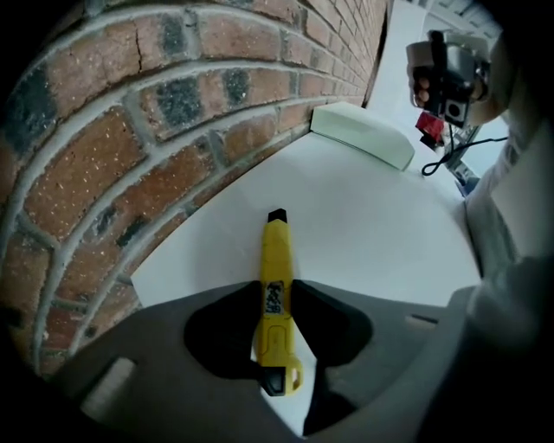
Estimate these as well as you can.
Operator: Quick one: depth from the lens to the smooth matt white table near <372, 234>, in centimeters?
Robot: Approximately 14.1 centimeters.
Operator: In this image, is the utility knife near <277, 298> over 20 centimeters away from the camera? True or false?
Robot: False.
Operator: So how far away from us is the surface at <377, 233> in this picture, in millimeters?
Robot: Approximately 142 millimeters.
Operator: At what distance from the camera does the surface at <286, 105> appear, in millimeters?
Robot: Approximately 186 millimeters.
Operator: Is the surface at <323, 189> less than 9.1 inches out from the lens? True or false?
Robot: True.
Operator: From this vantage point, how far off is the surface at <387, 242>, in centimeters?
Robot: Approximately 13.4 centimeters.
